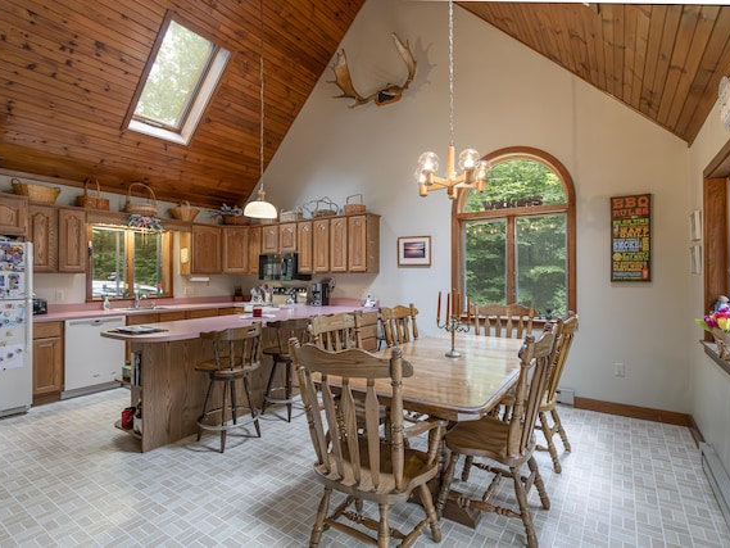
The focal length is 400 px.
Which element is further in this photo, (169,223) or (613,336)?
(169,223)

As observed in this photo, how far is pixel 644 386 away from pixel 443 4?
4517 millimetres

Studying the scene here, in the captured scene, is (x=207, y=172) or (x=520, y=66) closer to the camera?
(x=520, y=66)

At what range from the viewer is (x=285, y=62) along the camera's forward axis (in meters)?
5.22

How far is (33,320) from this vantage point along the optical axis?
12.8ft

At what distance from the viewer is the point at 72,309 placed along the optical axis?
4.76m

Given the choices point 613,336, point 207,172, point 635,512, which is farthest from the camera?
point 207,172

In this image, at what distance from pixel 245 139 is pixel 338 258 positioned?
2247mm

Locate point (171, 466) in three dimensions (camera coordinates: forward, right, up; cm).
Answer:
(273, -133, -132)

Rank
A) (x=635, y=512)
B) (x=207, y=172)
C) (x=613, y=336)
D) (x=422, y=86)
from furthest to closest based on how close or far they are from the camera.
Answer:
1. (x=207, y=172)
2. (x=422, y=86)
3. (x=613, y=336)
4. (x=635, y=512)

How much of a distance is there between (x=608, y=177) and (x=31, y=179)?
20.1 feet

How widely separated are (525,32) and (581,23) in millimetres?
1150

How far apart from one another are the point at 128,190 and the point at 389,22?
401 centimetres

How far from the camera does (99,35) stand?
12.2ft

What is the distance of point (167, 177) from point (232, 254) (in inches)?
56.8

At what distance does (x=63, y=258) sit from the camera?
4475 mm

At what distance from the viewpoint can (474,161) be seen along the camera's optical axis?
272cm

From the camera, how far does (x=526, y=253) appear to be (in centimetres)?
435

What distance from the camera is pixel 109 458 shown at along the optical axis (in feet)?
9.31

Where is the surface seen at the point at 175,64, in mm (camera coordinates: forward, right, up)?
(4623, -2206, 2424)

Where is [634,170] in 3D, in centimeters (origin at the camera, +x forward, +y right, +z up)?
(372, 244, 94)

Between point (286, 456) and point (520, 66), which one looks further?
point (520, 66)

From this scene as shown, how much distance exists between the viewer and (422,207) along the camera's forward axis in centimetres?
489
